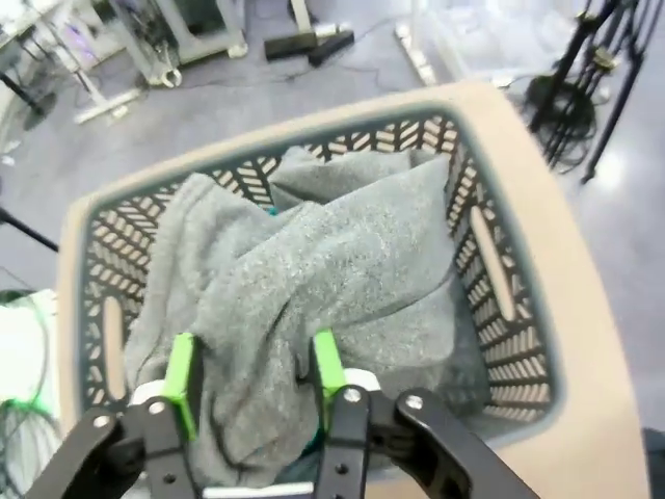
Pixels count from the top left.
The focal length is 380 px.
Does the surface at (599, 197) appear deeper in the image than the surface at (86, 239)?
Yes.
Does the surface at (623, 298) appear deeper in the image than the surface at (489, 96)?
Yes.
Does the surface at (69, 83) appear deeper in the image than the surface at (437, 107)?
Yes.
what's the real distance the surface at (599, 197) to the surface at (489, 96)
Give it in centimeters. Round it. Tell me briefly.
106 centimetres or so.
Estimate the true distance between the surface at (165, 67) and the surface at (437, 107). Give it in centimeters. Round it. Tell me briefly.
188 centimetres
